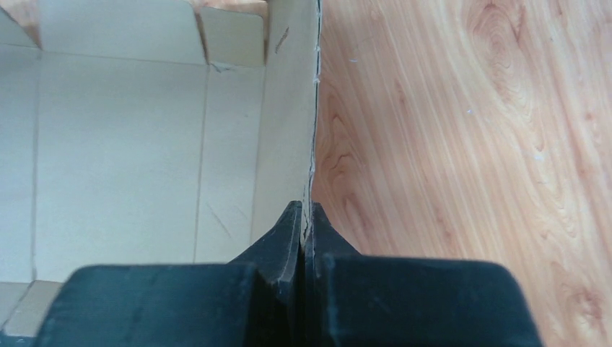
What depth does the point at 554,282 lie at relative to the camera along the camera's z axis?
314 mm

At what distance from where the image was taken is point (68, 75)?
0.313 m

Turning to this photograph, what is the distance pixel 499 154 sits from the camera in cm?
30.6

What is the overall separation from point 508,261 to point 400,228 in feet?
0.381

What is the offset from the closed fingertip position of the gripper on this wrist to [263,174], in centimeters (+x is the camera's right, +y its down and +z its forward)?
(-3.3, -1.5, 16.1)

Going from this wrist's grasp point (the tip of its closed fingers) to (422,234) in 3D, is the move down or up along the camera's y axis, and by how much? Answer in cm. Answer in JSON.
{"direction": "down", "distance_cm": 4.7}

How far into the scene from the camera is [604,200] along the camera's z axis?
0.304 metres

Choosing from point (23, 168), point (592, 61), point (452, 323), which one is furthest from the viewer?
point (23, 168)

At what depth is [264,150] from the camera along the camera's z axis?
312 millimetres

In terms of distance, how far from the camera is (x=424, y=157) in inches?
12.24

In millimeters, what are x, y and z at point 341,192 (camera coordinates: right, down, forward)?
(40, 22, 319)

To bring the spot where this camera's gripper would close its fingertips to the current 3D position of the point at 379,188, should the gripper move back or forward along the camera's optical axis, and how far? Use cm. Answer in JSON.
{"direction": "forward", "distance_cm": 16.7}

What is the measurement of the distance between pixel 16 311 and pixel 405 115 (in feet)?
1.441

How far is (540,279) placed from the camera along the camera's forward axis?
0.315 m

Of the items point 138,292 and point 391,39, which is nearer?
point 138,292

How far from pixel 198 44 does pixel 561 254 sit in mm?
424

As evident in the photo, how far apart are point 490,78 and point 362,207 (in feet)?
0.582

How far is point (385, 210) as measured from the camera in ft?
1.043

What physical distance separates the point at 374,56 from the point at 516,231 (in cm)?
22.8

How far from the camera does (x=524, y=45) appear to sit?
0.970ft

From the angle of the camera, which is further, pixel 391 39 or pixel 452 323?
pixel 391 39

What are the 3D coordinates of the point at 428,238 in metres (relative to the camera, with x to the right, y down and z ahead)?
(0.129, 0.068, 0.318)

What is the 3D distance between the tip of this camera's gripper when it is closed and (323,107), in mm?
184

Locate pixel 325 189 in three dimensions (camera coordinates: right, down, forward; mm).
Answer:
(23, 19, 320)

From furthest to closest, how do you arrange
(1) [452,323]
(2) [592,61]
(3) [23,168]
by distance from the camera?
(3) [23,168] → (2) [592,61] → (1) [452,323]

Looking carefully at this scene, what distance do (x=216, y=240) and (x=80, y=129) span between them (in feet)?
0.595

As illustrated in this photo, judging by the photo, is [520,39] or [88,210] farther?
[88,210]
